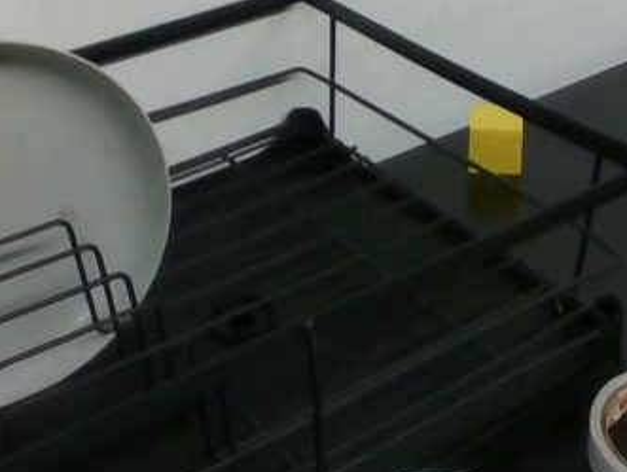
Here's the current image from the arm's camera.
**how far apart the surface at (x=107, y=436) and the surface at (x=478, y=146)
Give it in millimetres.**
437 millimetres

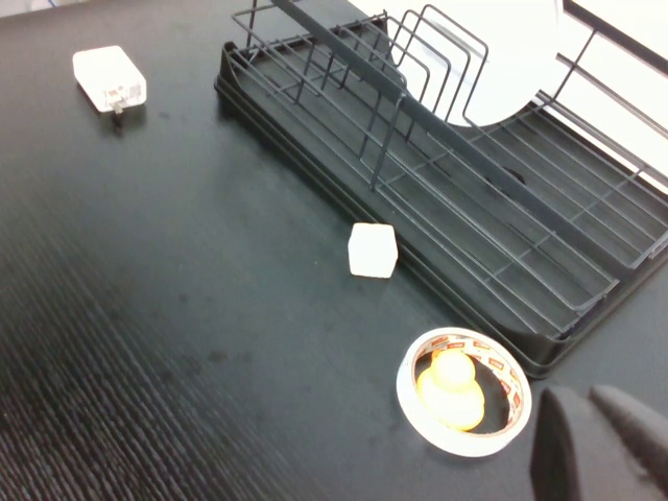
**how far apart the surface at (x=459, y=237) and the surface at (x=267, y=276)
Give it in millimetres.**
180 millimetres

